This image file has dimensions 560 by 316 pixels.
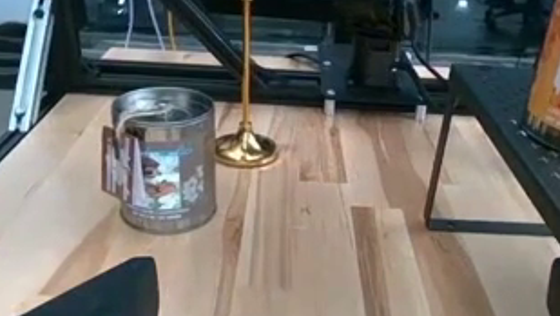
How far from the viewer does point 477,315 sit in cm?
38.4

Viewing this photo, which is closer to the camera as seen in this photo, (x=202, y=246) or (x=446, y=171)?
(x=202, y=246)

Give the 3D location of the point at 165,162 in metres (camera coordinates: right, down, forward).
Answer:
(-0.081, 0.004, 0.426)

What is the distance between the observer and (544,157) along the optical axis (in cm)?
28.8

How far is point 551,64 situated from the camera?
0.29 meters

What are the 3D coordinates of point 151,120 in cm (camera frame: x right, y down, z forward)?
(-9.2, -2.6, 43.0)

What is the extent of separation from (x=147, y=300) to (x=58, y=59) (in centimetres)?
64.1

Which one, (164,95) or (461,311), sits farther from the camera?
(164,95)

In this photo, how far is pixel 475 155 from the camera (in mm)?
602

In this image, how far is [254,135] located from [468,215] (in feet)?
0.73

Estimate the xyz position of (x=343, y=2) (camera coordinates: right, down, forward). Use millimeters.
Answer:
(71, -172, 657)

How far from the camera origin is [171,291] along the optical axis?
0.39 m

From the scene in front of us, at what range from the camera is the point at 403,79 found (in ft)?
2.35

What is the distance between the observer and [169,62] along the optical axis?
757mm

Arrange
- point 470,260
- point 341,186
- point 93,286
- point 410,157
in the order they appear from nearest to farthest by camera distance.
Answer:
point 93,286 < point 470,260 < point 341,186 < point 410,157

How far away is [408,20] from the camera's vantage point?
2.138 ft

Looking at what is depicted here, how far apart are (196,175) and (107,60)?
14.08 inches

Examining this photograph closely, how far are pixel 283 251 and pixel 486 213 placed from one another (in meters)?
0.19

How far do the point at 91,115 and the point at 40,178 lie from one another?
0.14 meters

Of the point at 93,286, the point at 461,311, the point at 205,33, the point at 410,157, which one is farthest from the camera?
the point at 205,33

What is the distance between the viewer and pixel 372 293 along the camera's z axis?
40.2cm

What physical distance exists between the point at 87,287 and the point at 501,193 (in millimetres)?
500

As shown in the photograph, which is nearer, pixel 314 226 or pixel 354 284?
pixel 354 284
